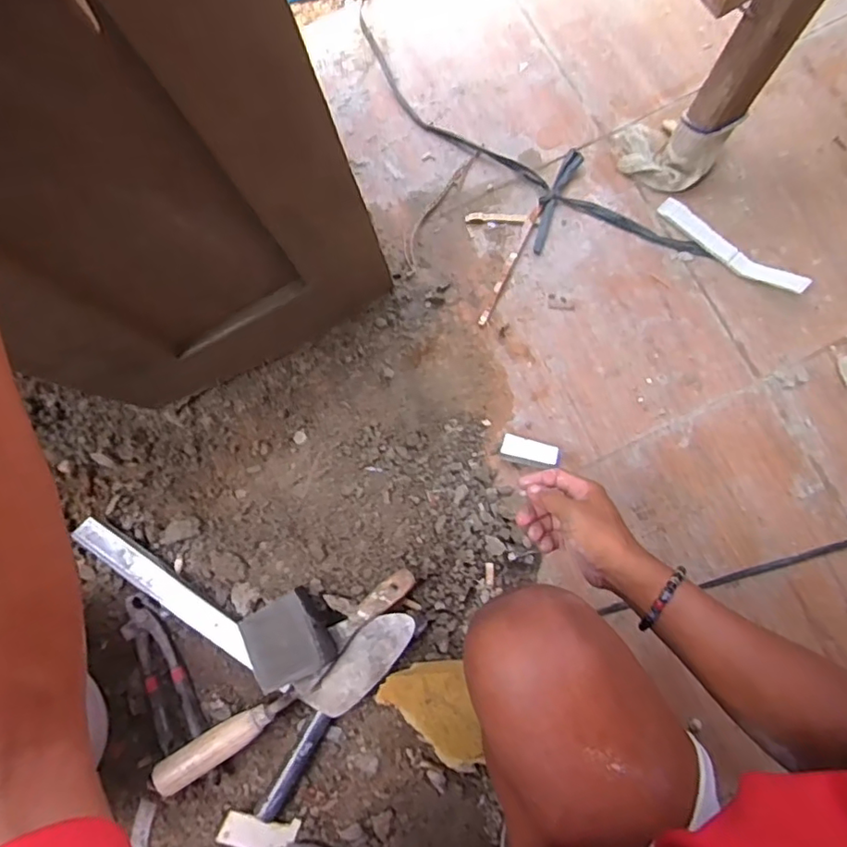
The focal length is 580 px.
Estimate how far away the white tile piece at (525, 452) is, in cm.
73.7
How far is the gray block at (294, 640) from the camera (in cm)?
61.9
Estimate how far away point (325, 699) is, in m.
0.600
